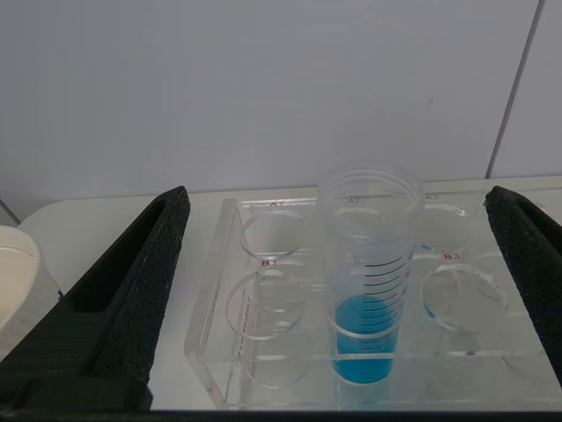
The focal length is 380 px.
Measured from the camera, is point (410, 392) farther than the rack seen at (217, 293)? no
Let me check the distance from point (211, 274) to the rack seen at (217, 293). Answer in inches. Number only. 0.8
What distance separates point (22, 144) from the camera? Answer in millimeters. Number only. 294
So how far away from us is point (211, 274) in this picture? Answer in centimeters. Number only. 26.5
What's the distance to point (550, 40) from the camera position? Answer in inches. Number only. 8.5
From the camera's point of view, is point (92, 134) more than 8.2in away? yes
